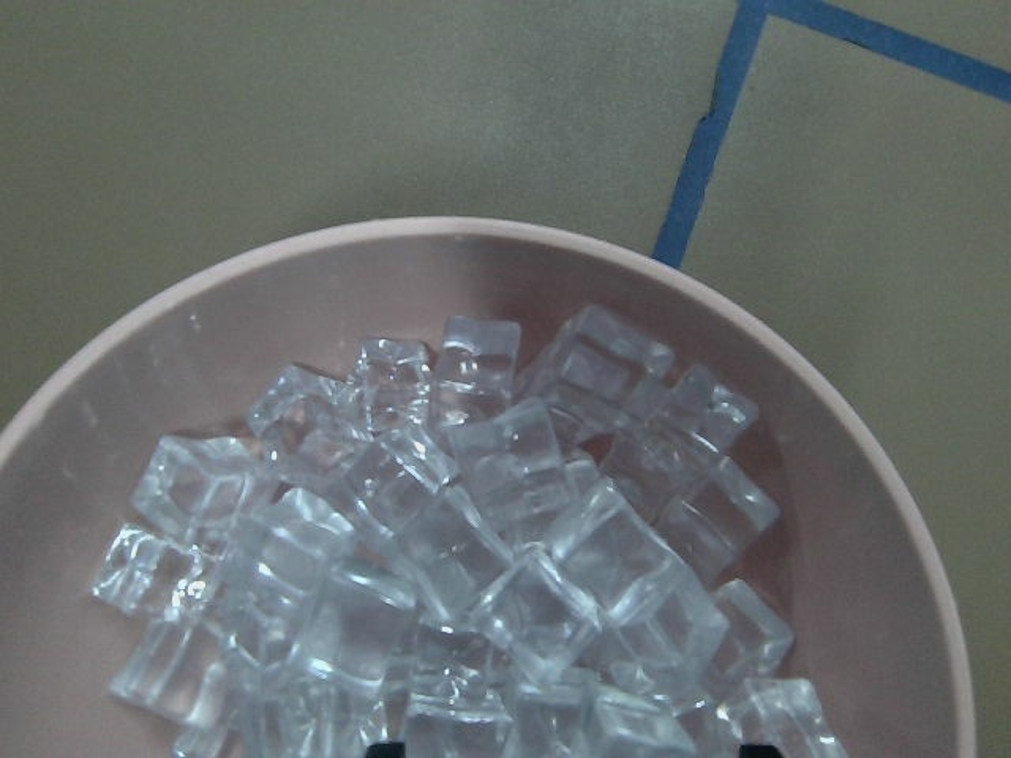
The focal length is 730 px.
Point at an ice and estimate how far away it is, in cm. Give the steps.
Position in the image: (476, 367)
Edge pixels: (466, 420), (481, 322)
Apparent span = √((481 − 466)² + (420 − 322)²) = 99 px
True span ≈ 2.5 cm
Distance = focal length × true span / apparent span = 730 × 2.5 / 99 = 18.4 cm
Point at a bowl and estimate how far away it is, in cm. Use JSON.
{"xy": [847, 564], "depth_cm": 16.3}
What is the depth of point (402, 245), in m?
0.143
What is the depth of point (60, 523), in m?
0.158
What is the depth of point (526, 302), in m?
0.170
